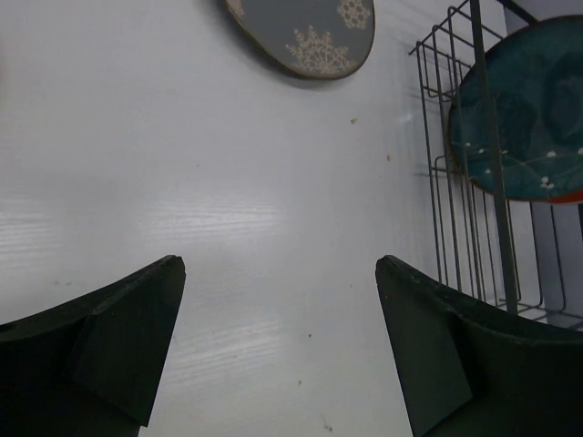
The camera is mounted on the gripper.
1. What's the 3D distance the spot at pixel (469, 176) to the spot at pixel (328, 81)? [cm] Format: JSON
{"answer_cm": 24.7}
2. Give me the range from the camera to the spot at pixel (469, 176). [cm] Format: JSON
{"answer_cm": 49.1}
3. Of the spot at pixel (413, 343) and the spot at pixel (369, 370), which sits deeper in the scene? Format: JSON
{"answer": "spot at pixel (369, 370)"}
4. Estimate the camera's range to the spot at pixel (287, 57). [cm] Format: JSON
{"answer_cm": 34.2}
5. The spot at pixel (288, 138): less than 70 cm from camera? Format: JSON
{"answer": true}
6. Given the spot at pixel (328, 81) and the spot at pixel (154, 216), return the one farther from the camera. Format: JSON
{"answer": "spot at pixel (328, 81)"}
